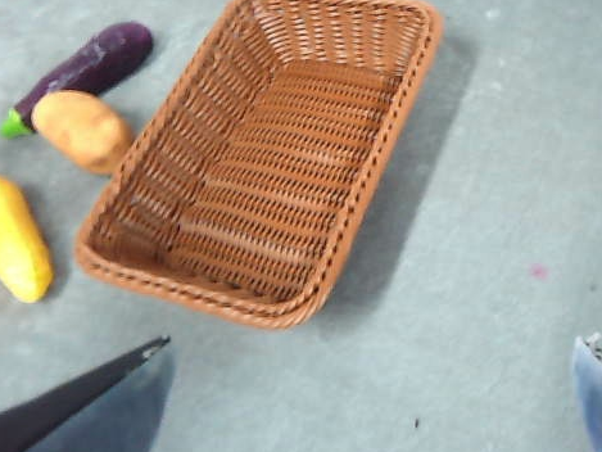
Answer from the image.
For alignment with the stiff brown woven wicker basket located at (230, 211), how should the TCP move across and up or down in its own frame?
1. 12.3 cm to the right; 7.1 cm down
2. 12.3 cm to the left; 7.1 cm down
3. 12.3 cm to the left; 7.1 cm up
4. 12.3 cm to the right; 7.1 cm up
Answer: 2. 12.3 cm to the left; 7.1 cm down
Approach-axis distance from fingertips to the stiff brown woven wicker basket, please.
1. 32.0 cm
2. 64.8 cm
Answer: 1. 32.0 cm
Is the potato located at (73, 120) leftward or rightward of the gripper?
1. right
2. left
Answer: 2. left
